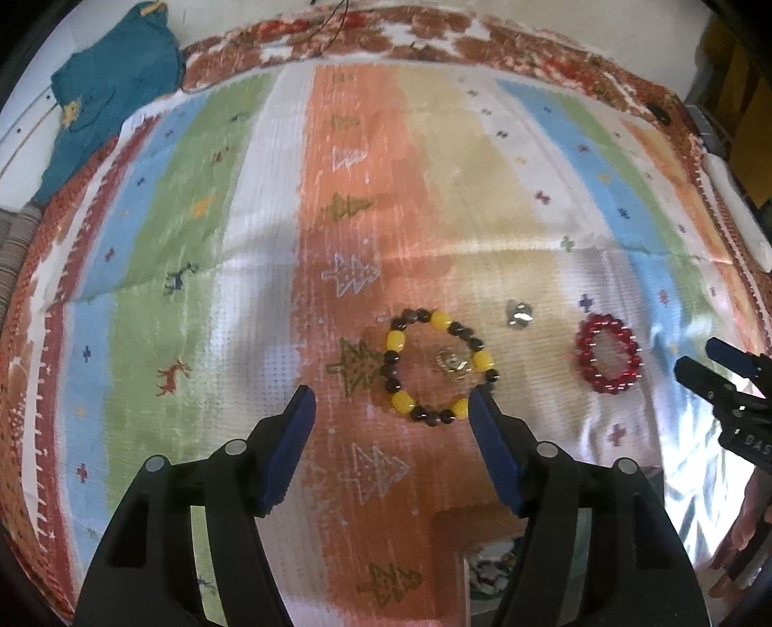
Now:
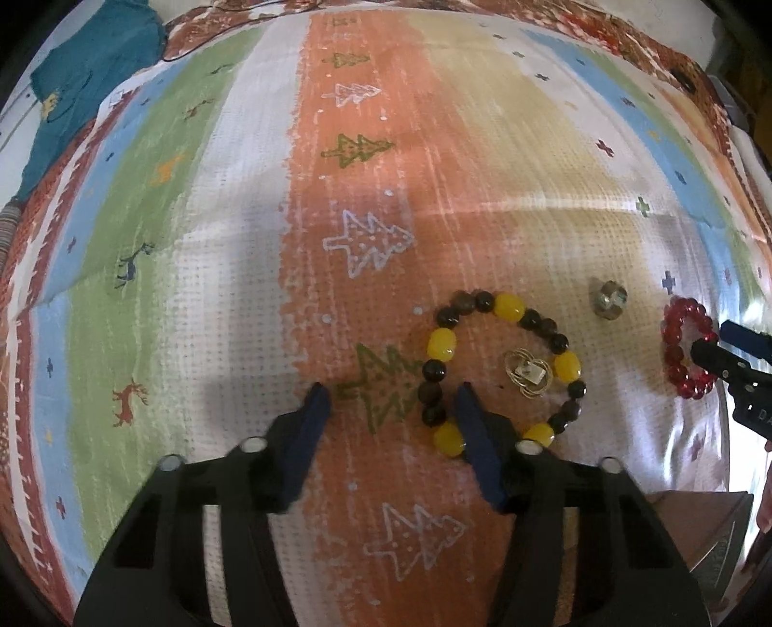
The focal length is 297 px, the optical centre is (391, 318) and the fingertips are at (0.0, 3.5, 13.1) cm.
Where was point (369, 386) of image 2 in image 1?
[347, 366]
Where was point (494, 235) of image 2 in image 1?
[435, 272]
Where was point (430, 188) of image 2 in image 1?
[394, 239]
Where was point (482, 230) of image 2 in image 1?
[427, 269]
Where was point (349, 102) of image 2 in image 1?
[342, 166]
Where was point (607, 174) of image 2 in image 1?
[537, 221]
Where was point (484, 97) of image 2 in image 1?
[446, 160]
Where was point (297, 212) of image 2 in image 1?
[304, 253]
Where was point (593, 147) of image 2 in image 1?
[531, 199]
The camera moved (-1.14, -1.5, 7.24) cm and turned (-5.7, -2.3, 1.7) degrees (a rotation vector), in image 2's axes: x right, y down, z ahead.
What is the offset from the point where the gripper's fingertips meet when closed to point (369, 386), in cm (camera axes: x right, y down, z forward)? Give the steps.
Same point in image 1: (347, 366)
Lens distortion: small
With the camera's turn undone = (347, 366) rotated by (5.7, 2.3, -1.7) degrees = (361, 337)
Disparity in y = 337 − 386 = -49 px
Pixels from centre = 337 − 318 = 19 px
Depth = (focal length × move down − pixels from centre × move ahead) ÷ disparity = (297 × (-1.5) − 19 × 7.24) ÷ (-49) = (-445.5 − 137.56) ÷ (-49) = -583.06 ÷ (-49) = 11.9 cm
Right of the camera = (x − centre x) × depth ÷ focal length = (369 − 391) × 11.9 ÷ 297 = -0.9 cm
Down from the camera = (y − centre y) × depth ÷ focal length = (386 − 318) × 11.9 ÷ 297 = 2.7 cm
From the fingertips = (right, down, depth) − fingertips = (-0.9, 2.7, 11.9) − (0.0, 3.5, 13.1) = (-0.9, -0.8, -1.2) cm
Between the fingers? yes
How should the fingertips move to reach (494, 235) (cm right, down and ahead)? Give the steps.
Same point in image 1: (435, 272)
Lens distortion: too large to triangulate
Estimated depth ≈ 13.8 cm
Right of the camera ≈ 5.1 cm
Down from the camera ≈ -4.1 cm
From the fingertips = (right, down, depth) − fingertips = (5.1, -4.1, 13.8) − (0.0, 3.5, 13.1) = (5.1, -7.6, 0.7) cm
Between the fingers? no
